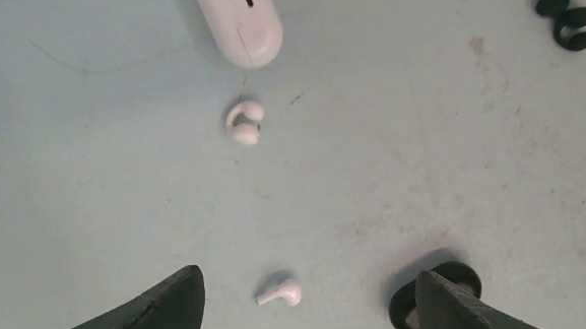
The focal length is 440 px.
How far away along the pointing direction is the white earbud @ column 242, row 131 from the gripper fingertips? 136 mm
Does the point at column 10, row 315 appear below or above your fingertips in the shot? below
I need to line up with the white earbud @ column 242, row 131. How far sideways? 41 mm left
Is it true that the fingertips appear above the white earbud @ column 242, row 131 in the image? no
